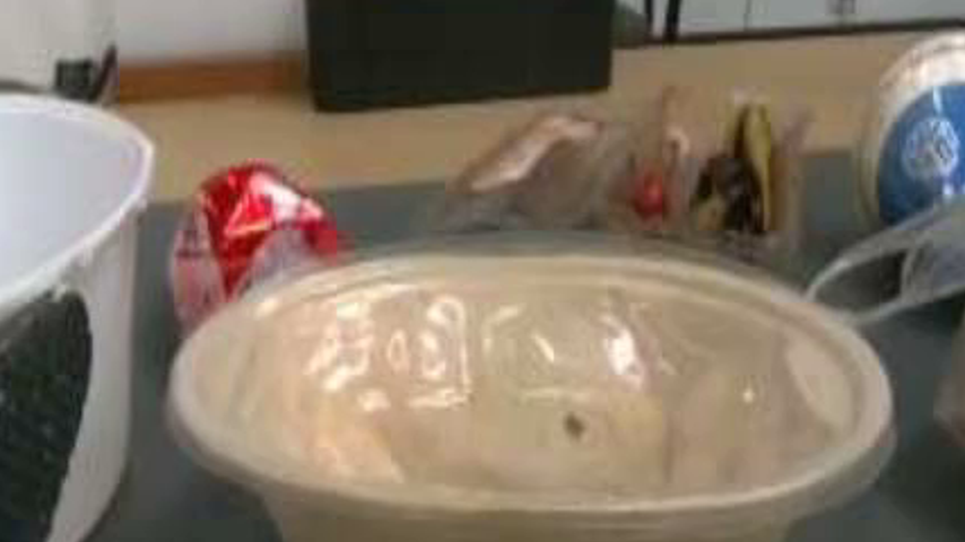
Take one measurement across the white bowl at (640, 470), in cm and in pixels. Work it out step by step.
True span ≈ 17.2 cm
Edge pixels: (215, 470), (877, 470)
Apparent span = 877 - 215 = 662 px
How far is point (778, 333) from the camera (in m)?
0.35
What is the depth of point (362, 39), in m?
0.80
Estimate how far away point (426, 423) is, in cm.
37.1
